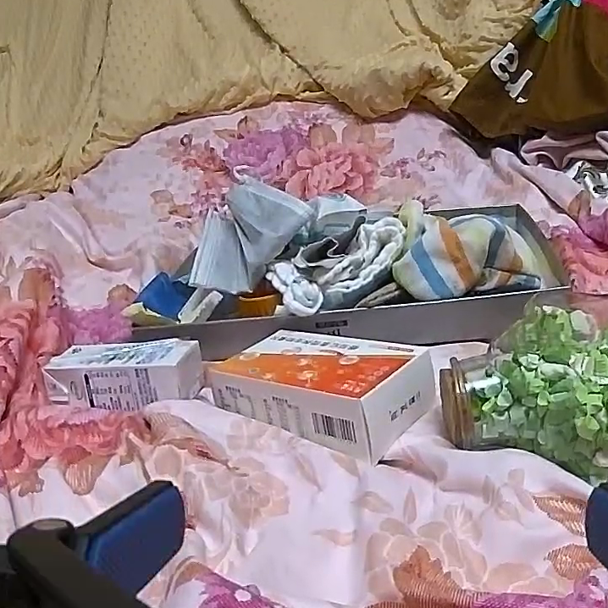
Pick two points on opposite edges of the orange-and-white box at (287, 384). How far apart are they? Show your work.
Real span: about 14.5 cm
Endpoints: (205, 369), (426, 411)
Span in the image = sqrt((426 - 205)^2 + (411 - 369)^2) = 225 px
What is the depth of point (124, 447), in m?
0.34
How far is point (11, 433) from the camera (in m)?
0.35
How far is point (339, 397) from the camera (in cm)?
34.0
